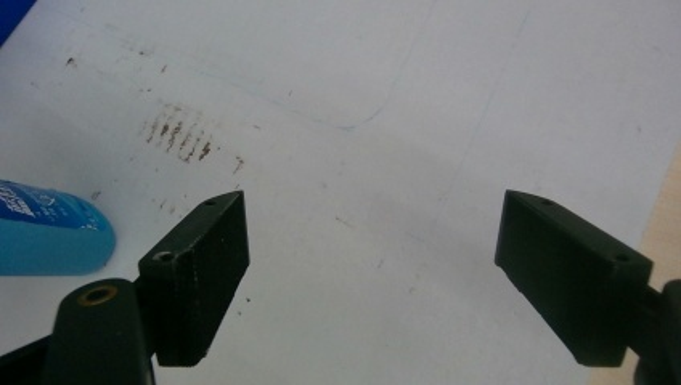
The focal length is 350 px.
### camera to the spot at pixel (154, 217) distance pls
[inches]
11.1 in

### From this vantage point, how far off is the bottle at (48, 236)? [inches]
8.8 in

### Tell me the distance from the viewpoint to the spot at pixel (371, 172). [inches]
10.3 in

### I'm wondering how far the spot at pixel (524, 247) is from the bottle at (48, 236). [inches]
10.7 in

### what is distance of the spot at pixel (524, 247) to the camera
[inches]
3.6 in

### Distance from the spot at pixel (293, 207) to the spot at pixel (37, 328)? [inches]
8.9 in

### Quick one: depth of the spot at pixel (37, 328)? [inches]
10.8 in

